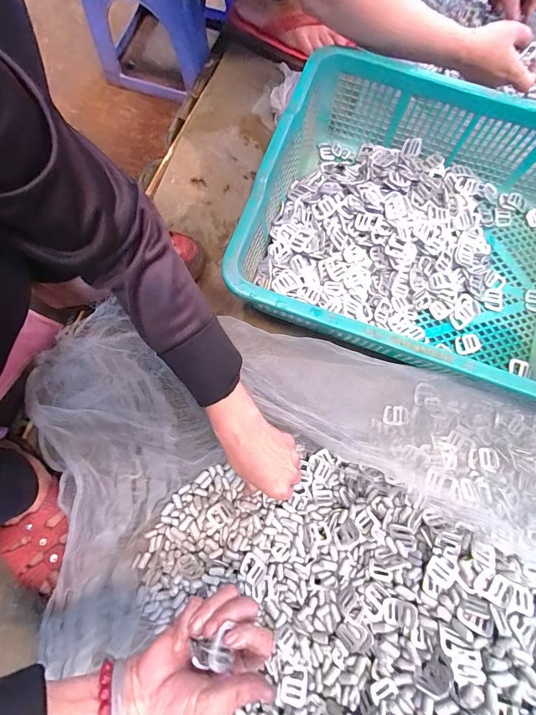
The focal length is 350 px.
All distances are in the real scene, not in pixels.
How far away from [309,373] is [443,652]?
11.73 inches

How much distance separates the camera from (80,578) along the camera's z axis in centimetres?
38.5

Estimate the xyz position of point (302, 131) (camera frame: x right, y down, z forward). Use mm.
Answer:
(47, -310, 479)

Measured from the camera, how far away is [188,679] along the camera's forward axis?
0.910 ft

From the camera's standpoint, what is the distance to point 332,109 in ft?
1.780

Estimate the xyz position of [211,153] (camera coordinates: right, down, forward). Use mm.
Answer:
(-93, -332, 570)

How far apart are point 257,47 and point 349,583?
0.842 m

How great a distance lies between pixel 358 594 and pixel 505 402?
12.00 inches

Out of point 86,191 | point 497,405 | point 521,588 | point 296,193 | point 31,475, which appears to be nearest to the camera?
point 86,191

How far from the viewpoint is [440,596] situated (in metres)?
0.357

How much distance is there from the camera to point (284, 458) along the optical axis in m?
0.381

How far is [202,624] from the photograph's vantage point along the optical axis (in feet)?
0.956

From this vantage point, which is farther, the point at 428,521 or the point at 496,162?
the point at 496,162

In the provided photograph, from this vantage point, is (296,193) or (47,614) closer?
(47,614)

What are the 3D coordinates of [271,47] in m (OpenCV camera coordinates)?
(0.006, -0.539, 0.610)

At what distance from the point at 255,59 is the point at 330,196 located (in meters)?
0.347

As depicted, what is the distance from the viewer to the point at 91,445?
1.358 feet

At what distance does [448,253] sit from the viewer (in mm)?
512

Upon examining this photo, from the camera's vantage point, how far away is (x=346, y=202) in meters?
0.482

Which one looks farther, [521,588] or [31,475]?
[31,475]

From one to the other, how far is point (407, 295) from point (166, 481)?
41.1 centimetres

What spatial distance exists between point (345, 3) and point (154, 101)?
52.0 cm

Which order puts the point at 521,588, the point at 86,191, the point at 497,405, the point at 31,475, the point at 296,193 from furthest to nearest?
the point at 296,193, the point at 497,405, the point at 31,475, the point at 521,588, the point at 86,191
